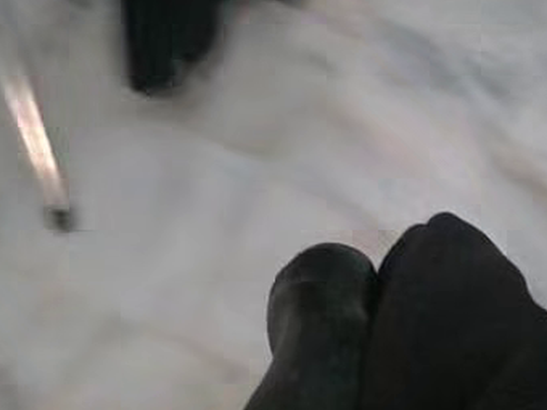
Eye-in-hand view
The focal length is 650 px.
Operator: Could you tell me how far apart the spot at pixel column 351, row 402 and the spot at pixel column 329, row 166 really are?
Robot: Straight line: 88.3 cm.
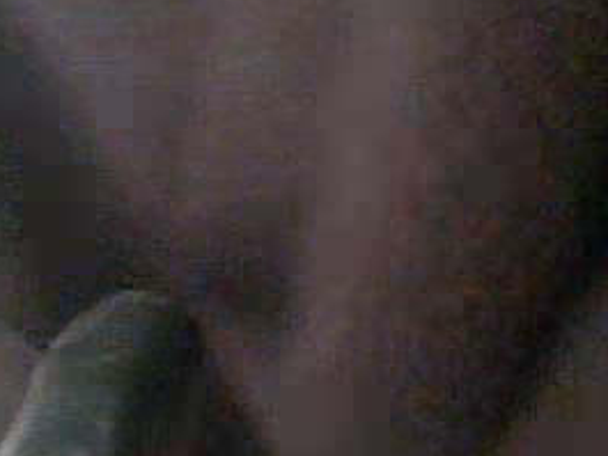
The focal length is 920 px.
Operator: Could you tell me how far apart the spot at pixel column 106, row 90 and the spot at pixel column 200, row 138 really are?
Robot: Straight line: 1.2 cm.
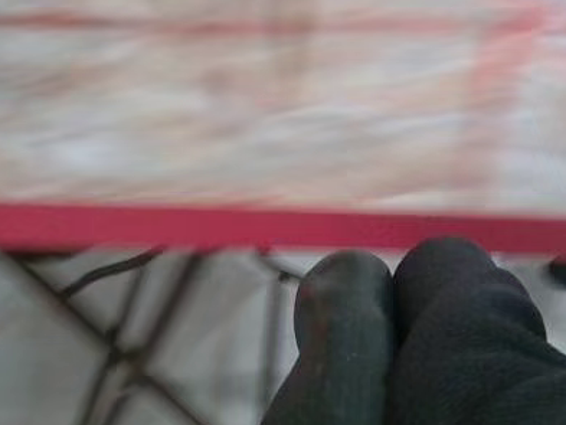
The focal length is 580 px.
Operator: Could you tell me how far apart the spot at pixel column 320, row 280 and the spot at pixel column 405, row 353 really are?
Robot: Straight line: 2.4 cm.
